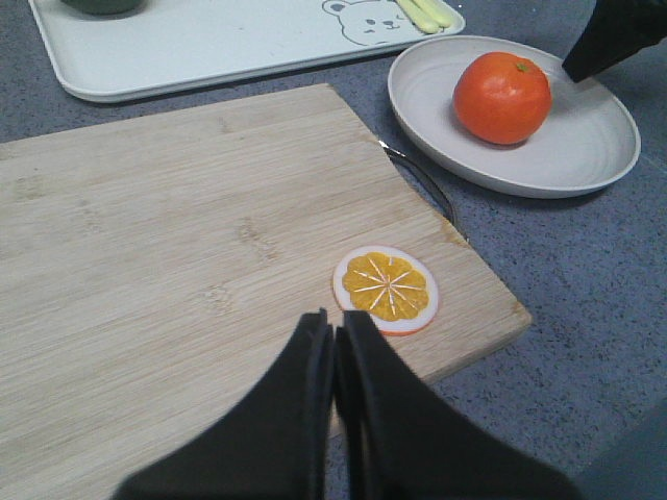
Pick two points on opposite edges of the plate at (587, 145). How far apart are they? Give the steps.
Actual span ≈ 19.1 cm
Edge pixels: (389, 77), (635, 159)
Apparent span = sqrt((635 - 389)^2 + (159 - 77)^2) = 259 px
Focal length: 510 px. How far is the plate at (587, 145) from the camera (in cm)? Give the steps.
Distance from the camera = focal length * actual span / apparent span = 510 * 19.1 / 259 = 37.6 cm
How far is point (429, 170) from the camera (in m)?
0.38
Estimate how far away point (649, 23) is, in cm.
36.3
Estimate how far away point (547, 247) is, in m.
0.34
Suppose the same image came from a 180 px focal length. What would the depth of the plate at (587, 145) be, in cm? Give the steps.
Distance from the camera = focal length * actual span / apparent span = 180 * 19.1 / 259 = 13.3 cm
